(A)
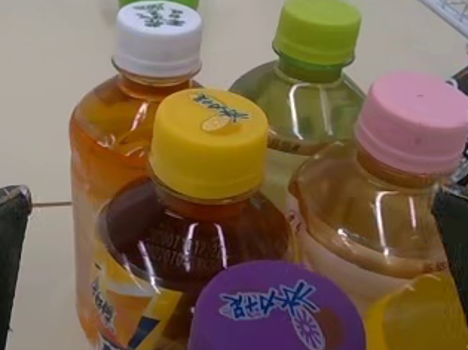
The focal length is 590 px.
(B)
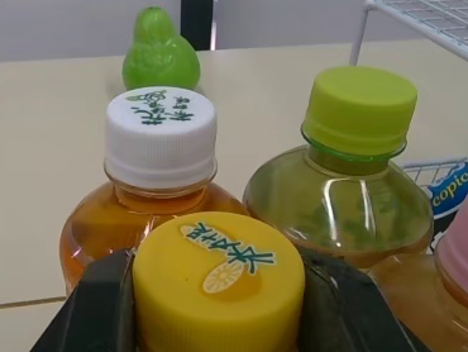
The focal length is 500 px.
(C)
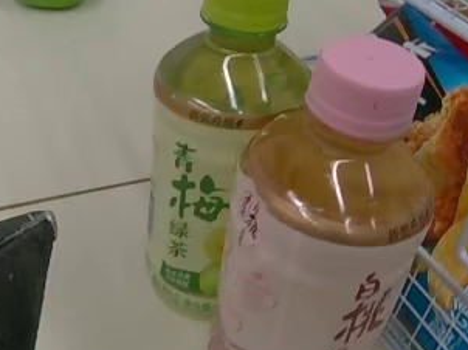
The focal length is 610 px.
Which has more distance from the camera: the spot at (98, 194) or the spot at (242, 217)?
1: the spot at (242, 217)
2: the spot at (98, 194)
2

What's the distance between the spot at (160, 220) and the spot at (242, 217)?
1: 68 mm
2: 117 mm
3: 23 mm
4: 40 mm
1

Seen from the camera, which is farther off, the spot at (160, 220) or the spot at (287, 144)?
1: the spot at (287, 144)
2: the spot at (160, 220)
2

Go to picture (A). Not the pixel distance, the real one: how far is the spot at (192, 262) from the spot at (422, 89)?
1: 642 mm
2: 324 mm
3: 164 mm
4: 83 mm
4

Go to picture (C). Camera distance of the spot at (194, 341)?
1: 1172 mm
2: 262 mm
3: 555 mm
2

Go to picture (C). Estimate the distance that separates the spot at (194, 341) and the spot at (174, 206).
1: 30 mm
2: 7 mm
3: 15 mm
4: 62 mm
4

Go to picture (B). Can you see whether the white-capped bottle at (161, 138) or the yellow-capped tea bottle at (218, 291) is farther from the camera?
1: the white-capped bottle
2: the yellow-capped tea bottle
1

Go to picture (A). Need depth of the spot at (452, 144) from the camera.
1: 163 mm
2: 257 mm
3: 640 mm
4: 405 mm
1

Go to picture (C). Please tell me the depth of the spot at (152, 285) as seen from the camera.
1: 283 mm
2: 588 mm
1

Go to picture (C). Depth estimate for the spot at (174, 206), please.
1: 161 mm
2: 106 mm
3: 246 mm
3

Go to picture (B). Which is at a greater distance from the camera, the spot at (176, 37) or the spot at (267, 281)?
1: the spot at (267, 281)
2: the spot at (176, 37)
2

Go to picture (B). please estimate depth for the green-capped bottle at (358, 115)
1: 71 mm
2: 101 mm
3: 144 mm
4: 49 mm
3

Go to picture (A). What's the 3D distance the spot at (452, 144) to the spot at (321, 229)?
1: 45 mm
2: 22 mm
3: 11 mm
1

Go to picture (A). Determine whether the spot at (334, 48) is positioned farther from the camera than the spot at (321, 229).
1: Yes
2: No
1

